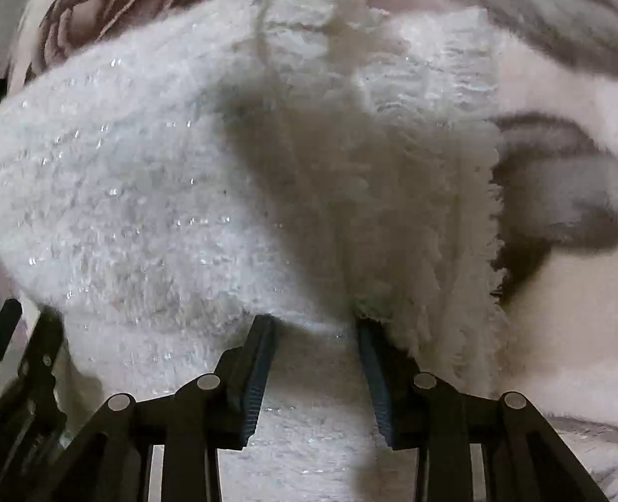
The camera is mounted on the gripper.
Prompt: Determine the distance from the surface at column 302, row 444 to the surface at column 489, row 250. Roughly is fine.
Response: The actual distance between the surface at column 302, row 444 and the surface at column 489, row 250 is close to 11 cm.

Prompt: Give me the depth of the surface at column 328, row 441. Roughly is fine.
Response: The surface at column 328, row 441 sits 11 cm from the camera.

Prompt: Distance of the surface at column 279, row 103 from the lens? Roughly is fine.
Response: The camera sees the surface at column 279, row 103 at a depth of 10 cm.

Prompt: The surface at column 302, row 444 is how far from the camera? Roughly is fine.
Response: The scene depth at the surface at column 302, row 444 is 12 cm.

Prompt: Looking at this photo, what's the depth of the surface at column 327, row 343? Roughly is fine.
Response: The distance from the camera to the surface at column 327, row 343 is 11 cm.

